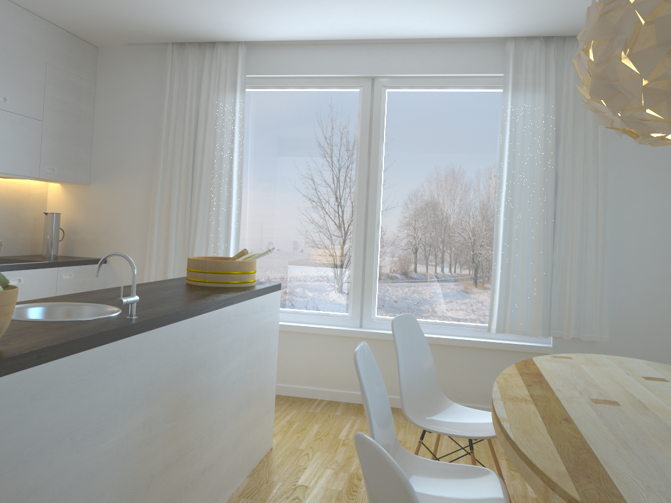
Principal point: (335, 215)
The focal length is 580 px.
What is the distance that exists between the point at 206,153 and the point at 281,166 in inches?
23.2

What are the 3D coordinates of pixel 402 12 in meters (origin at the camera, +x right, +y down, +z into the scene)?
(0.43, -1.31, 3.74)

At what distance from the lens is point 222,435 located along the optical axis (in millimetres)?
2597

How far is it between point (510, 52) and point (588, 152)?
89cm

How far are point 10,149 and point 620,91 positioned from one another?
3771mm

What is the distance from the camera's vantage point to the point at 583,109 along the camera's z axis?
4021 millimetres

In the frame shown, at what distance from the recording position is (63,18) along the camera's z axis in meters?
4.17

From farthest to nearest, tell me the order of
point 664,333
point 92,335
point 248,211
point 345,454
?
point 248,211, point 664,333, point 345,454, point 92,335

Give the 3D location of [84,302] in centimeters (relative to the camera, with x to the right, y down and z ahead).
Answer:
(-96, 34, 223)

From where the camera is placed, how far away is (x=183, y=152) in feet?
15.0

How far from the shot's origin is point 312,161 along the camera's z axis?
4543 millimetres

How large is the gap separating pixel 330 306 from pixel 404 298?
0.57 metres

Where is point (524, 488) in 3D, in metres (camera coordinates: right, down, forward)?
(0.97, 1.40, 2.97)

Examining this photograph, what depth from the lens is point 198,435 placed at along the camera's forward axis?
2.35 metres

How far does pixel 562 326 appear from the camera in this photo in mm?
3960

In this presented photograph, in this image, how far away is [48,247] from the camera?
15.2 ft

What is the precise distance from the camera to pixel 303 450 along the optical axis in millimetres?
3330

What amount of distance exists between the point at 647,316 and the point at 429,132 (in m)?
1.97

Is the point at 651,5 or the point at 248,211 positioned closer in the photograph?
the point at 651,5

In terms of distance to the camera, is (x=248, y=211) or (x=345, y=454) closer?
(x=345, y=454)

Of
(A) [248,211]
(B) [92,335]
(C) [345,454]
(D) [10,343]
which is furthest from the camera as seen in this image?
(A) [248,211]

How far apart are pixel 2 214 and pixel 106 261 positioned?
2.73 ft

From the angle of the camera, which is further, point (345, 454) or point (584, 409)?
point (345, 454)
